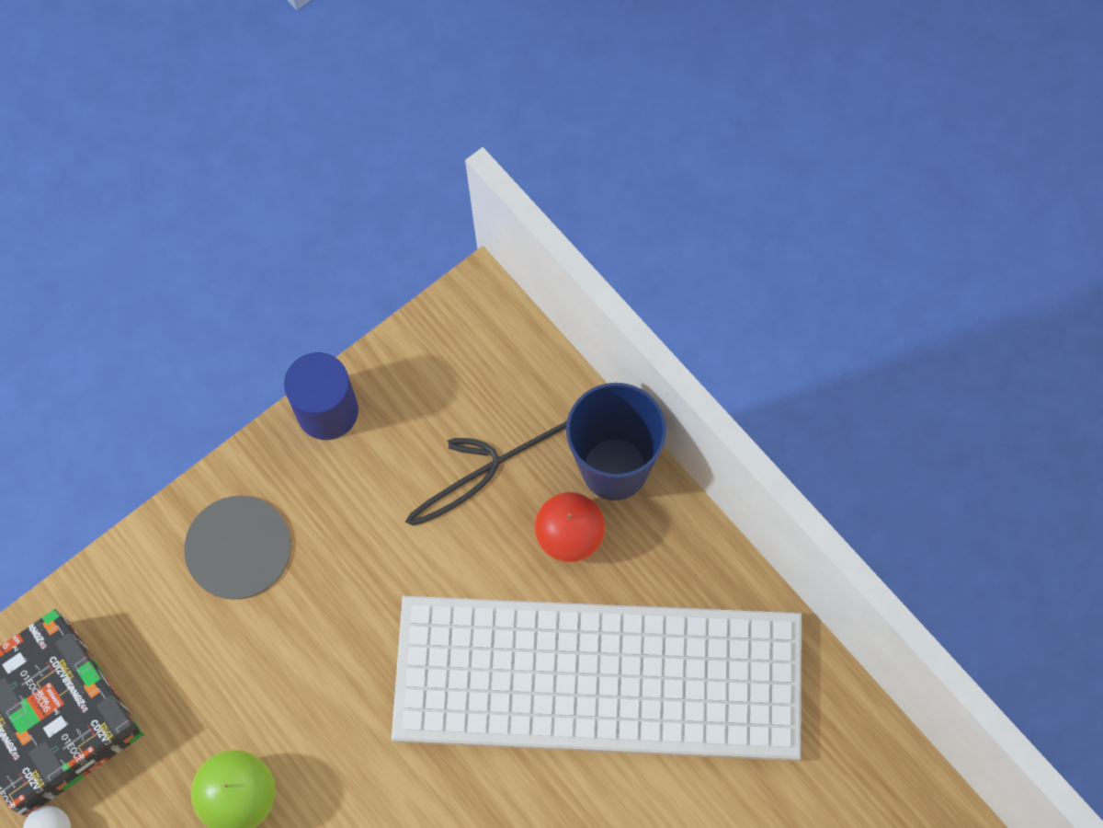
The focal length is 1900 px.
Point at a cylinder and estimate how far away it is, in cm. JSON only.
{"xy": [321, 396], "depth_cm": 171.0}
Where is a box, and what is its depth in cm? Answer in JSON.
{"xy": [54, 714], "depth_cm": 164.4}
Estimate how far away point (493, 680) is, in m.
1.681
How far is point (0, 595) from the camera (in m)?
2.612
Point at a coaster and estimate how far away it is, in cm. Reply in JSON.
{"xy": [237, 547], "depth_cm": 174.0}
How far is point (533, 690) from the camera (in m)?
1.680
